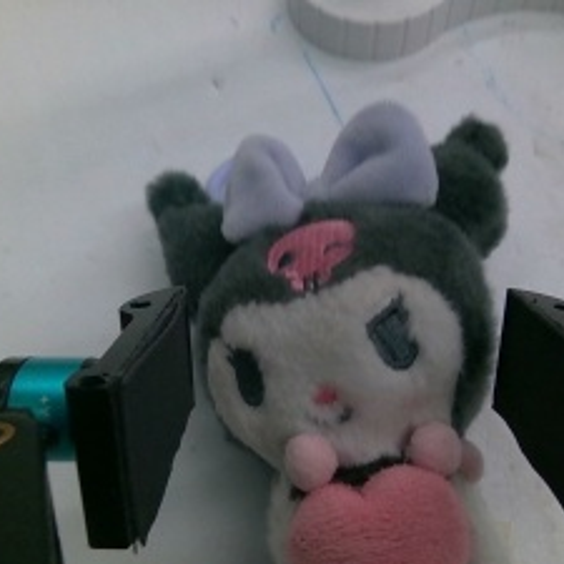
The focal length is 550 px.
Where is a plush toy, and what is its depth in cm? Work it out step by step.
Pixel: (324, 264)
Endpoints: (202, 363), (490, 349)
Size in the image = sqrt((490 - 202)^2 + (363 - 349)^2) = 288 px
True size: about 5.2 cm
Distance from the camera = focal length * true size / size in the image = 550 * 5.2 / 288 = 9.9 cm
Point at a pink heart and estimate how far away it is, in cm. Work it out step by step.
Pixel: (379, 535)
Endpoints: (292, 533), (470, 533)
Size in the image = 470 - 292 = 178 px
True size: about 2.9 cm
Distance from the camera = focal length * true size / size in the image = 550 * 2.9 / 178 = 9.0 cm
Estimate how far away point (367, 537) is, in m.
0.09
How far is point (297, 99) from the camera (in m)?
0.18
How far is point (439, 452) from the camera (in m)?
0.09
